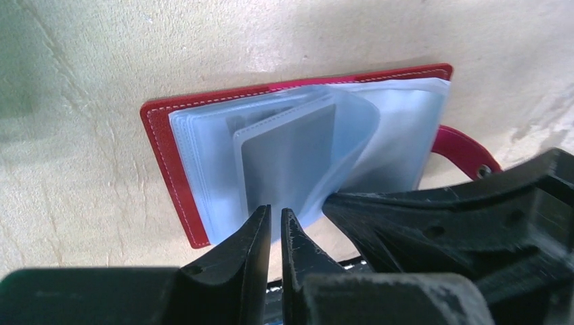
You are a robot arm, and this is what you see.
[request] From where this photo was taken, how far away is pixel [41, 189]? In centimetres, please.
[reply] around 13.9 cm
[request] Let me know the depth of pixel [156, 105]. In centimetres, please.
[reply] around 12.8 cm
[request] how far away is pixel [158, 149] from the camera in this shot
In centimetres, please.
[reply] around 14.2 cm
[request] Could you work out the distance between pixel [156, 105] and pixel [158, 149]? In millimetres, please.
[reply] around 24 mm
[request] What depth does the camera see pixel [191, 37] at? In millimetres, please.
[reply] around 117 mm
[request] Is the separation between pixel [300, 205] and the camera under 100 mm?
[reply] no
